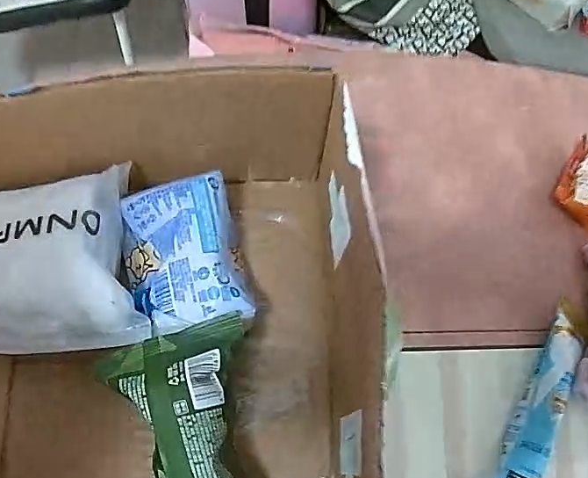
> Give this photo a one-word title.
Packets
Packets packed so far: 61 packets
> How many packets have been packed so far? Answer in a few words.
61 packets
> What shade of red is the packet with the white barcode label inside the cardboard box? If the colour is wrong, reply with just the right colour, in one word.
Green
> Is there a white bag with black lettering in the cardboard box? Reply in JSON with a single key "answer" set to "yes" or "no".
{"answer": "yes"}
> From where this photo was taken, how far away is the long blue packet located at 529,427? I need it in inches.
10.9 inches or so.
